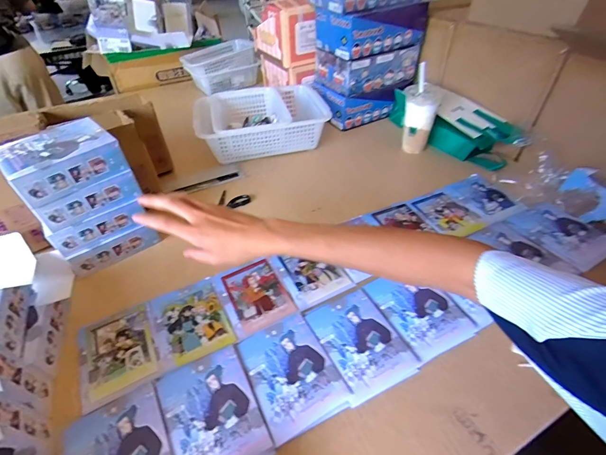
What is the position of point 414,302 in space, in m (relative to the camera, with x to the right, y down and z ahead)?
(0.173, 0.117, 0.490)

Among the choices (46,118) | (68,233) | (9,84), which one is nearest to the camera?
(68,233)

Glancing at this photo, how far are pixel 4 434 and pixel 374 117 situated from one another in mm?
976

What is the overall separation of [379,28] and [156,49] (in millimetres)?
796

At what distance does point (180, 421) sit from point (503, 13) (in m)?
0.86

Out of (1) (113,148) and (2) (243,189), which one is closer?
(1) (113,148)

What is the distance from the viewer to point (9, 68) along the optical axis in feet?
4.68

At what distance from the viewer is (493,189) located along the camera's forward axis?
0.68 m

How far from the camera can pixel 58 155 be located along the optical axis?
47.1 centimetres

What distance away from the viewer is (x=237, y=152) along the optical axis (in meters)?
0.80

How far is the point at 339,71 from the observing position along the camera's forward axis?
0.84 meters

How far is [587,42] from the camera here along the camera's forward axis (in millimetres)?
478

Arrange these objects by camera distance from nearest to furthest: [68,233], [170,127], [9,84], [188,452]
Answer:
[188,452]
[68,233]
[170,127]
[9,84]

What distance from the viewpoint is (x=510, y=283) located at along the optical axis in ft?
0.99

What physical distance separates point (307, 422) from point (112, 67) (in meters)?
1.32

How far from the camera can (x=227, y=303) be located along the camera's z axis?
1.739 ft

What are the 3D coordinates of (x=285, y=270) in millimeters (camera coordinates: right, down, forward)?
(-32, 78, 576)

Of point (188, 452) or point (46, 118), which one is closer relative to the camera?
point (188, 452)

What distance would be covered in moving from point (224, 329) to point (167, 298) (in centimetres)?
12.8

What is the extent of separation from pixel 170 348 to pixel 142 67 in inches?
43.54

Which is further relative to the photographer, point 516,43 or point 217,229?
point 516,43

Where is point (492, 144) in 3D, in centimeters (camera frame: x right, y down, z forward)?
(43.5, -19.0, 72.4)

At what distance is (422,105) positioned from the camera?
73.8 cm
